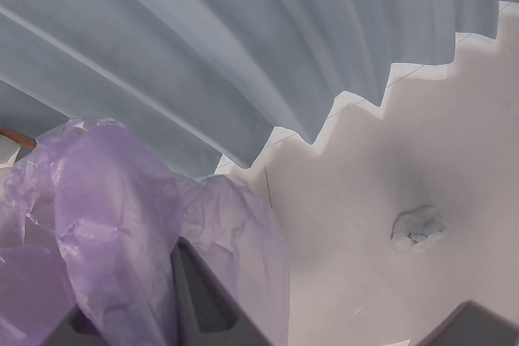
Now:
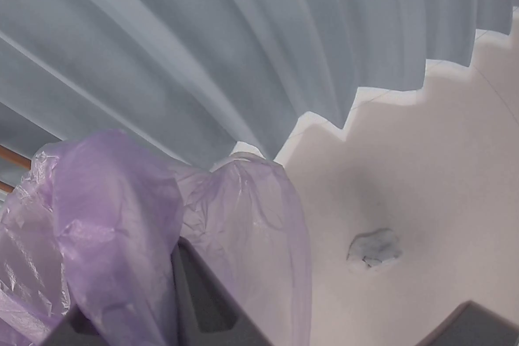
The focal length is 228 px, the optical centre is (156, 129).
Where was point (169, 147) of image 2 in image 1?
[208, 133]
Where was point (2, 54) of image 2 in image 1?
[36, 50]
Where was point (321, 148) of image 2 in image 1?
[359, 127]
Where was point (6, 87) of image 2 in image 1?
[42, 82]
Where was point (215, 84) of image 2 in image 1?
[256, 64]
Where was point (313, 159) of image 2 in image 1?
[351, 138]
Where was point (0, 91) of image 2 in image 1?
[35, 87]
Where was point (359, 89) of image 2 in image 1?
[393, 66]
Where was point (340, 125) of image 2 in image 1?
[377, 102]
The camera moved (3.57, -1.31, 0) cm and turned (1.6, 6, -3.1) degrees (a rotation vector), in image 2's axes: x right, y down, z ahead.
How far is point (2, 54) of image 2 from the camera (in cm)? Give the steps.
Same point in image 1: (36, 50)
Lens distortion: too large to triangulate
Estimated depth ≈ 44.3 cm
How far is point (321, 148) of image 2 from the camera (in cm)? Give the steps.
Same point in image 1: (359, 127)
Lens distortion: too large to triangulate
Estimated depth ≈ 49.8 cm
